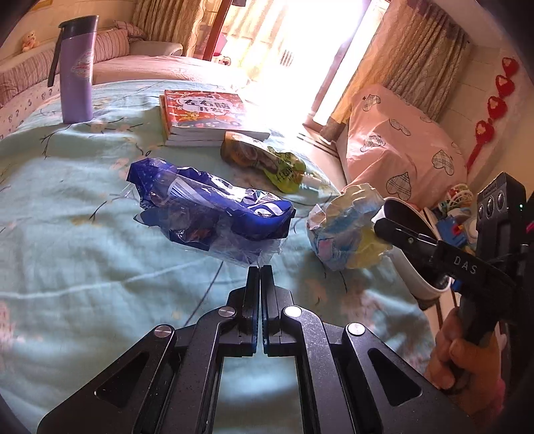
Input: Looking at this photo, what's the depth of the soft teal floral cloth (centimeters)?
Output: 13.6 cm
Input: Judging by the image, how wide do you think the blue wrapper is (centimeters)?
Output: 4.3 cm
